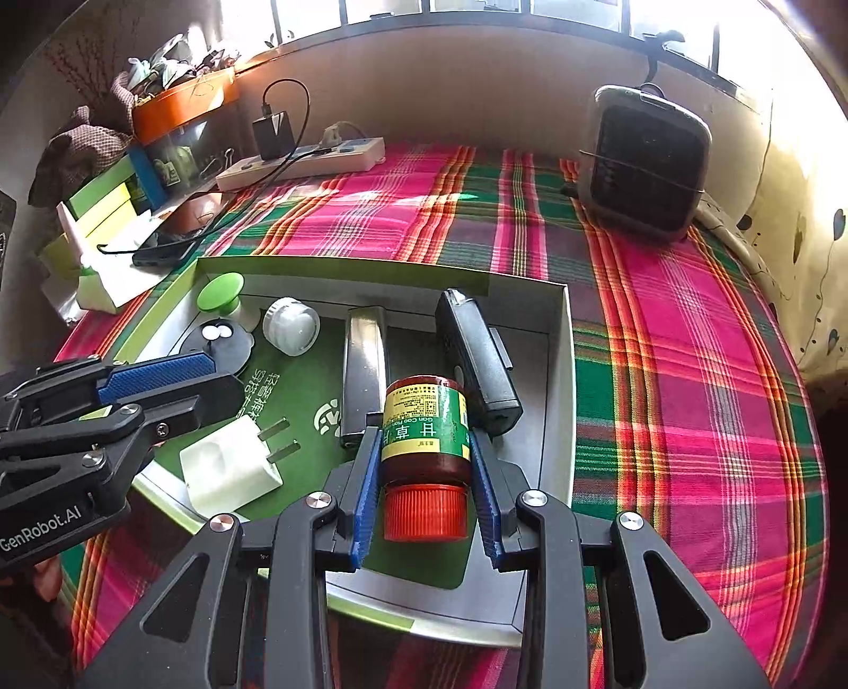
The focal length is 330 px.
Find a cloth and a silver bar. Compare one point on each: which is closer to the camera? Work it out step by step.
Cloth: at (696, 431), depth ≈ 12.5 cm
Silver bar: at (366, 369), depth ≈ 14.8 cm
Depths: 12.5 < 14.8
Answer: cloth
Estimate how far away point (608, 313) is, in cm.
17.9
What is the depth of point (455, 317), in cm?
14.2
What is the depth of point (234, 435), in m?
0.12
